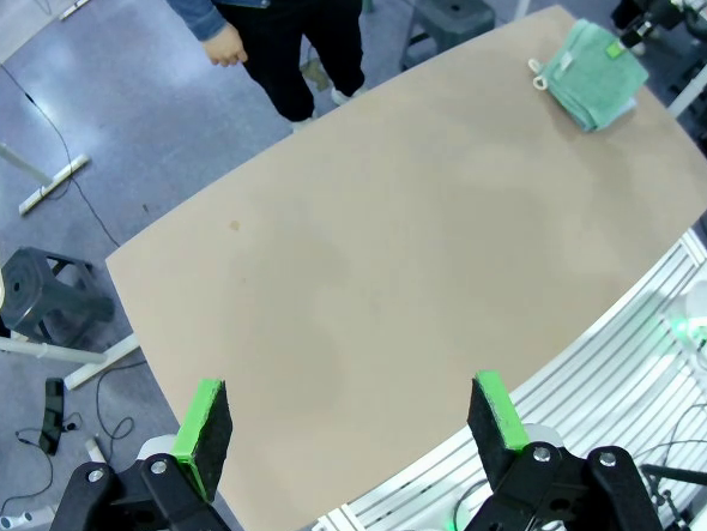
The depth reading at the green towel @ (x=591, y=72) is 26.8 inches.
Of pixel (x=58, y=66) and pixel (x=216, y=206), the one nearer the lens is pixel (x=216, y=206).
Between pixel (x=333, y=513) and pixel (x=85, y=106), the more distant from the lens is pixel (x=85, y=106).
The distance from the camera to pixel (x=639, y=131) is 30.0 inches.
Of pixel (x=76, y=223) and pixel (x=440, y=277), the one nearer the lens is pixel (x=440, y=277).
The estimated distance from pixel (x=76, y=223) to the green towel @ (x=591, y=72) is 82.0 inches.
